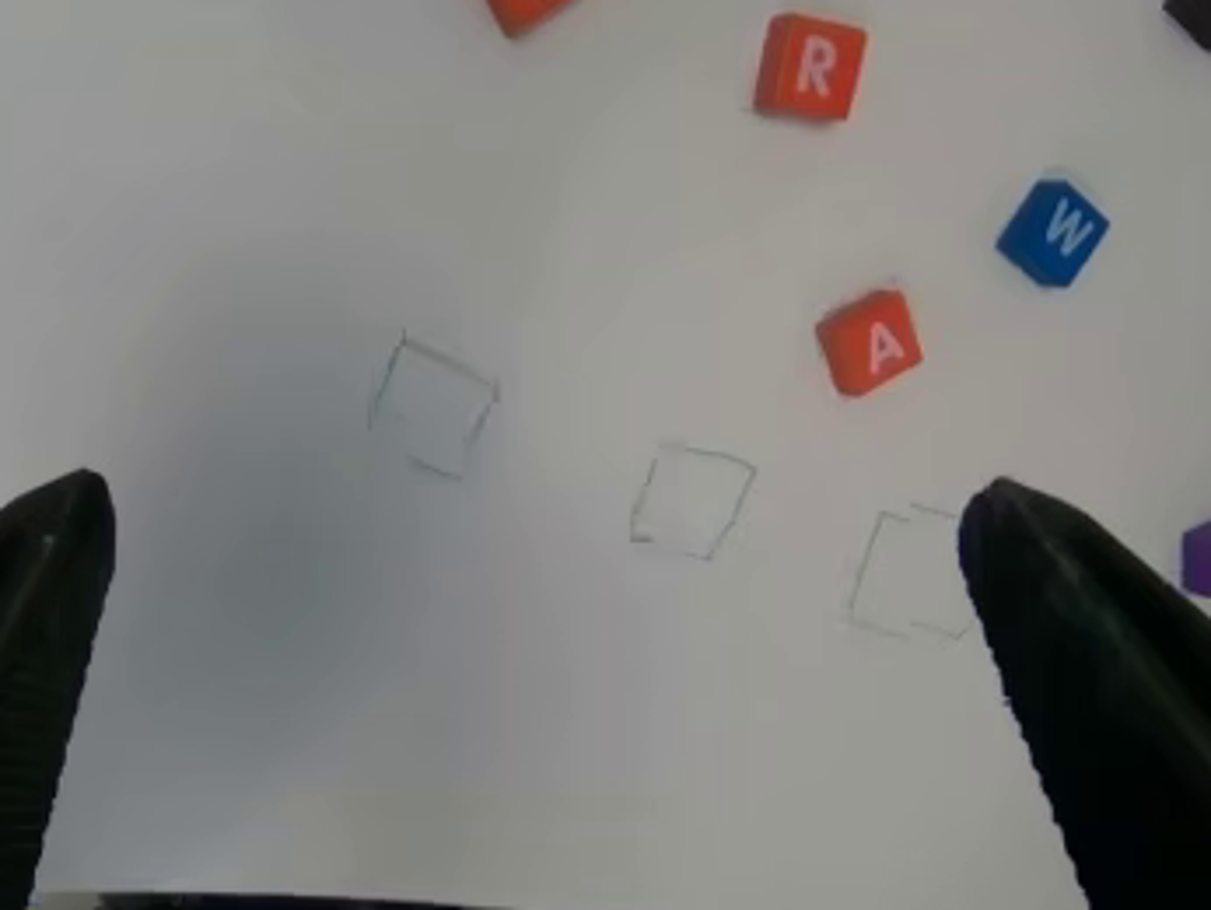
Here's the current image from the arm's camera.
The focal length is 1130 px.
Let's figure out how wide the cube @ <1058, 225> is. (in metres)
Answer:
0.035 metres
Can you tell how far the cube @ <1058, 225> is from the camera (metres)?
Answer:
0.425 metres
